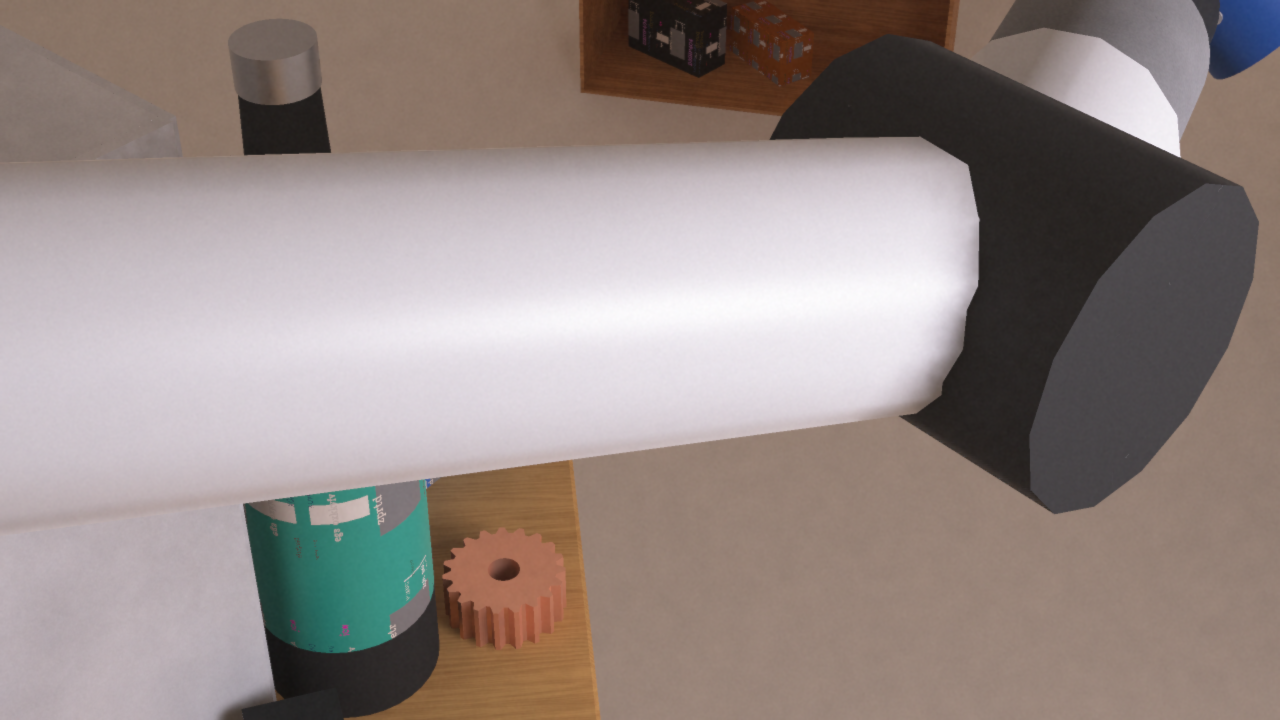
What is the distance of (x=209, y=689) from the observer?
720mm

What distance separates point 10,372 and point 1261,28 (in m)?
0.47

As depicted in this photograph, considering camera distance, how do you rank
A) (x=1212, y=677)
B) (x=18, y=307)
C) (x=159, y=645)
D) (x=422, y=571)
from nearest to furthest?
1. (x=18, y=307)
2. (x=159, y=645)
3. (x=422, y=571)
4. (x=1212, y=677)

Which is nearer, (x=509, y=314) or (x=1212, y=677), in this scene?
(x=509, y=314)

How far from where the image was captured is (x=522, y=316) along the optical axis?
0.37 m

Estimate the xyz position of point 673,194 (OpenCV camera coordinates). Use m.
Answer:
(0.007, -0.036, 0.402)

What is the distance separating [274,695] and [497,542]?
125 millimetres

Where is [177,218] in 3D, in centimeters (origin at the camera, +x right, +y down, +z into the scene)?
(-8.7, -2.7, 34.3)

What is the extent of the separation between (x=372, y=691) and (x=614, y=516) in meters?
1.30

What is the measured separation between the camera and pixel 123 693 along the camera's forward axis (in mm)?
681

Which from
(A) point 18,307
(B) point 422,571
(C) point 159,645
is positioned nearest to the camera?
(A) point 18,307

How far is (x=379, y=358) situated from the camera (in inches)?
14.09

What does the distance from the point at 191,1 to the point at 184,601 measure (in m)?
2.54

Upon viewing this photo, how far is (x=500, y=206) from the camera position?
37.9 cm

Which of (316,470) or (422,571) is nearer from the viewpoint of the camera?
(316,470)

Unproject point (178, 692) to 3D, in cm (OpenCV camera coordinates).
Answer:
(-17.8, 12.8, 70.6)

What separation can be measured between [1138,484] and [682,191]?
181.3 centimetres

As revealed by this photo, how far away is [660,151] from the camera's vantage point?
41.6 centimetres

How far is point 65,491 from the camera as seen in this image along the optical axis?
338 millimetres

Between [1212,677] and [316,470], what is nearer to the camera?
[316,470]

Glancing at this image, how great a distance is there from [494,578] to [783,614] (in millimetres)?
1157

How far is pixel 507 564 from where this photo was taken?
0.82 metres

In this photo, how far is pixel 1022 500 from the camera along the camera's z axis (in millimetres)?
2093
